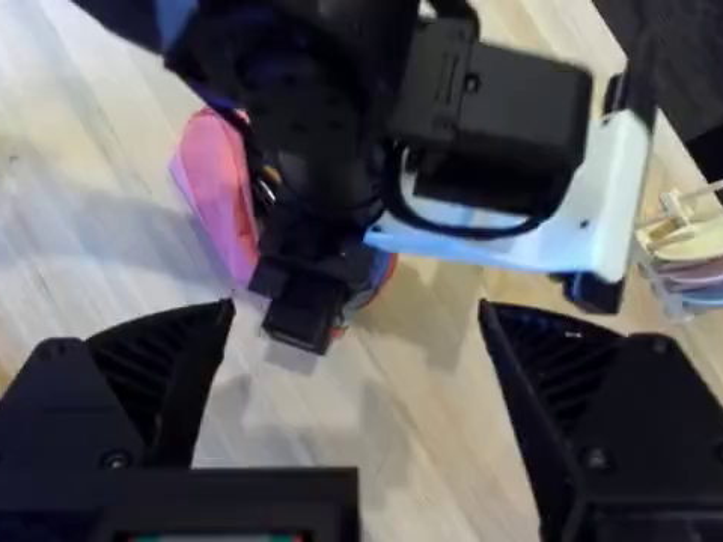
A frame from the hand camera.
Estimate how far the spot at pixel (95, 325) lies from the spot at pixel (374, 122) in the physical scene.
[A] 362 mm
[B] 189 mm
[A]
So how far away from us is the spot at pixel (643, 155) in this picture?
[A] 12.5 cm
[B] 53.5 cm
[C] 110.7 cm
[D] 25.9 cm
[D]
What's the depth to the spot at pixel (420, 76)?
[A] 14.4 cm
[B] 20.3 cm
[B]
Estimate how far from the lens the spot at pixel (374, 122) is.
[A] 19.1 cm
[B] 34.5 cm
[A]
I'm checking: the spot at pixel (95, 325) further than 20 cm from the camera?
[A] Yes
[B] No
[A]
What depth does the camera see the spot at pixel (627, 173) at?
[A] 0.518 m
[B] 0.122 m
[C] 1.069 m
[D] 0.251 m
[D]
